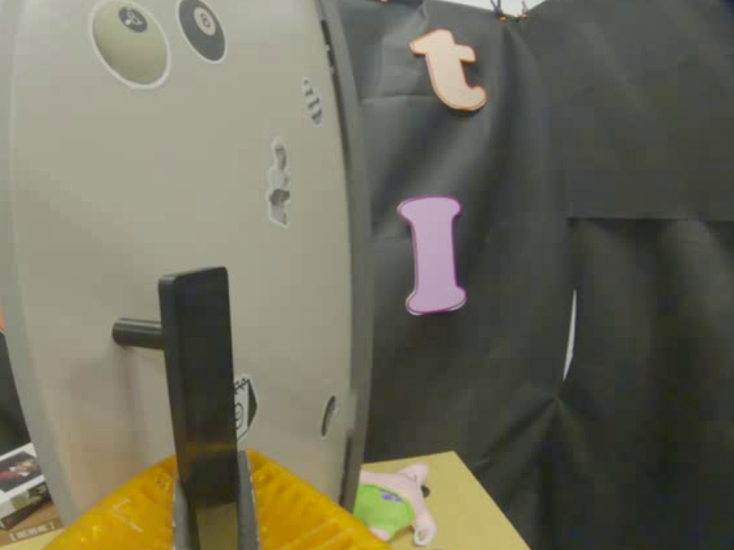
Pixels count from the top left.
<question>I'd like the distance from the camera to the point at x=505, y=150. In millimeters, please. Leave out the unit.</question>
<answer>991</answer>
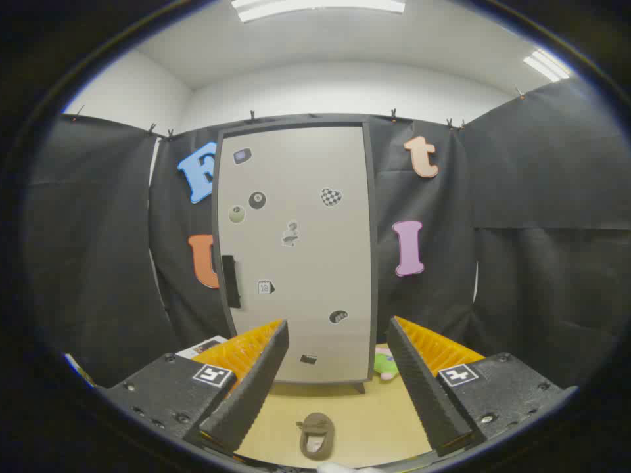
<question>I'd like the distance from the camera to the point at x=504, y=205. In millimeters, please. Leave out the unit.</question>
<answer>691</answer>
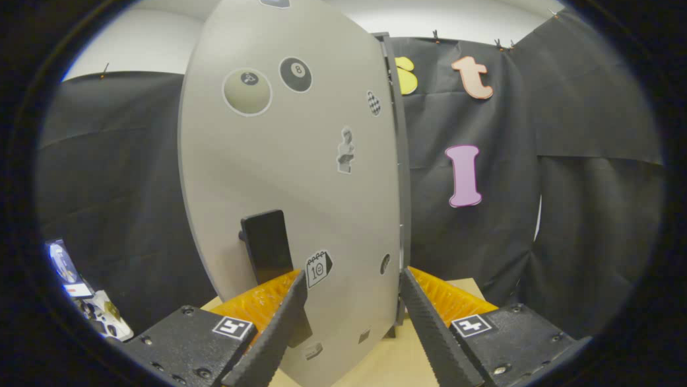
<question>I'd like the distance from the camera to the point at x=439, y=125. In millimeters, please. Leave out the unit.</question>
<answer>793</answer>
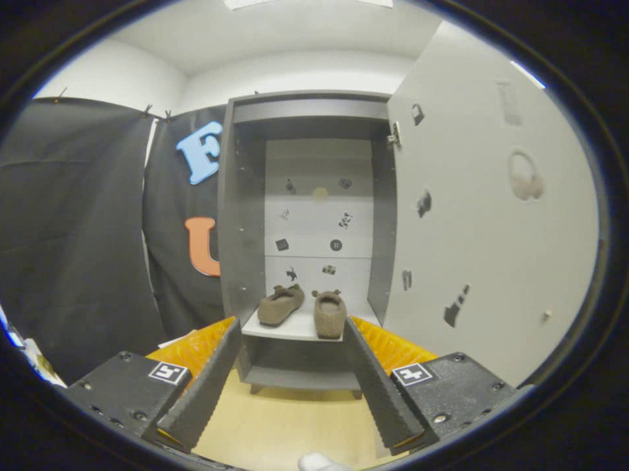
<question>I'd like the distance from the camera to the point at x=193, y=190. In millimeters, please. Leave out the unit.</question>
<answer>880</answer>
